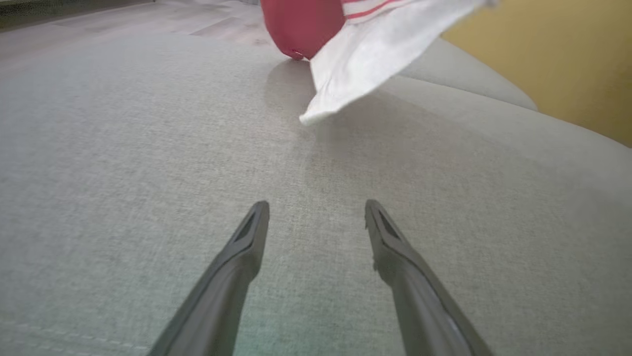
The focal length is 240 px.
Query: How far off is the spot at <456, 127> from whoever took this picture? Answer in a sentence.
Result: The depth of the spot at <456, 127> is 27.4 centimetres.
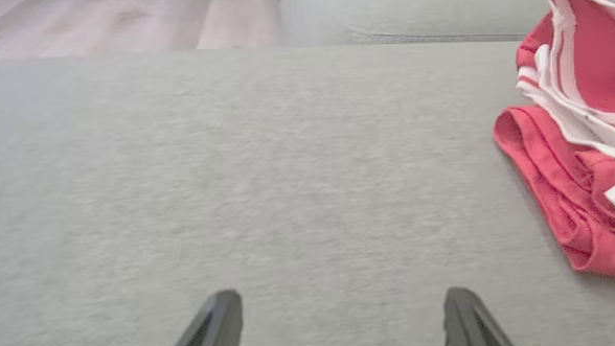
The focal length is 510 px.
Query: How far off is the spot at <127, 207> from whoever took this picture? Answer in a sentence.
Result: The depth of the spot at <127, 207> is 21.5 centimetres.
